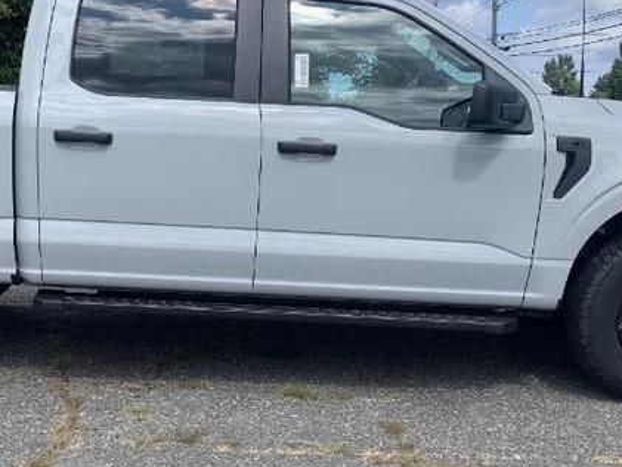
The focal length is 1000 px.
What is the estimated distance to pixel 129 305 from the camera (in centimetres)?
469

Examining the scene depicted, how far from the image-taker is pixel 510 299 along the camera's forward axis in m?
4.87

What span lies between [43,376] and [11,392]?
1.05 ft

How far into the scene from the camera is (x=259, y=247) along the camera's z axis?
4.69 m

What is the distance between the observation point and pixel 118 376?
5.11 m

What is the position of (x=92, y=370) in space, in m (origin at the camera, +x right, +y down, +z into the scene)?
(-1.15, 0.72, 5.19)

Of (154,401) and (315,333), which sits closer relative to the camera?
(154,401)

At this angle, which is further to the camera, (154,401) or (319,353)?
(319,353)

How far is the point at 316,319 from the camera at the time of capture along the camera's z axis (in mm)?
4713

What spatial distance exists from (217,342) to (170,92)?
1744mm

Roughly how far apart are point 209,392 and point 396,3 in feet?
6.76

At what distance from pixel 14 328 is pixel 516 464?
3.19 meters

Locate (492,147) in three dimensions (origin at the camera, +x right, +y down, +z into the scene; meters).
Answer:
(0.82, -0.39, 4.75)

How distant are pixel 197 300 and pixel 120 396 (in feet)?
1.95

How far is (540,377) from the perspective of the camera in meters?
5.48

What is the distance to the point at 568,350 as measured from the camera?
5763mm

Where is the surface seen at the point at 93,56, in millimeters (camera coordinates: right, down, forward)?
(-1031, -841, 4700)

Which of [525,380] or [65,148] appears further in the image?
[525,380]

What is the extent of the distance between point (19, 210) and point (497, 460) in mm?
2402

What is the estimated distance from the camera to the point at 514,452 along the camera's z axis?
4.33 meters

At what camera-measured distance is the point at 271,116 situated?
4655 millimetres
